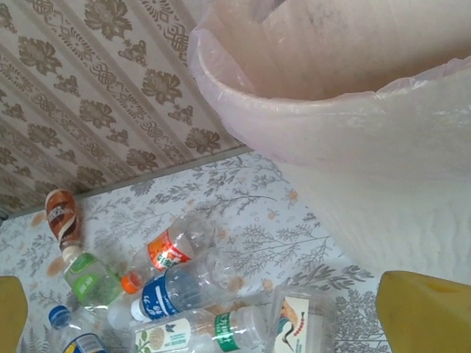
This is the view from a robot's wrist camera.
[request] If the white cap @ x=138, y=314 were dragged vertically to the bottom of the photo, would the bottom-left quarter contain it?
[reply] yes
[request] After mirroring the image top-to-bottom, on which side of the gripper, left or right, would the white cap @ x=138, y=314 sit?
[reply] left
